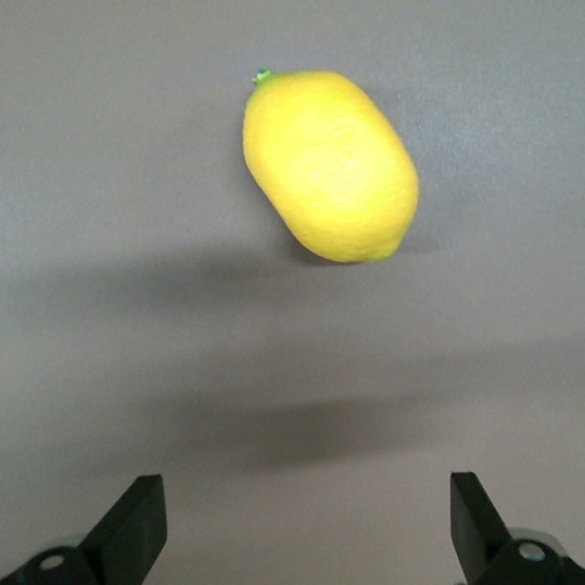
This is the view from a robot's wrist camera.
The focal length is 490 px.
In the tool frame, what's the up-or-down component of the offset to the lemon from the tool axis?
up: 0.106 m
Estimate how far from the lens the lemon is.
0.176 m
